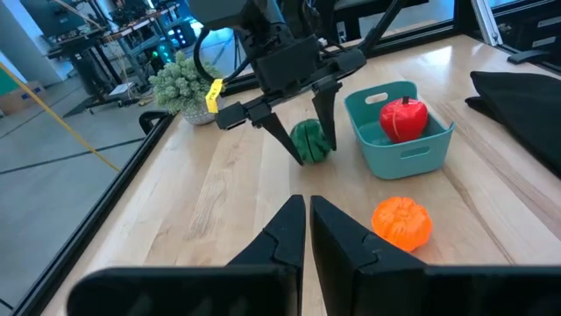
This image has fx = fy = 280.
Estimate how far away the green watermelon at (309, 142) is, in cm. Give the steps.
Real span ~ 5.8 cm
Edges: (301, 121), (318, 161)
Span in the image = sqrt((318 - 301)**2 + (161 - 121)**2) = 43 px
Distance = focal length * real span / span in the image = 280 * 5.8 / 43 = 37.8 cm
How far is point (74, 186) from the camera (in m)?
2.55
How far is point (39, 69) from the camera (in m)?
5.07
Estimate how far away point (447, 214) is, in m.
0.29
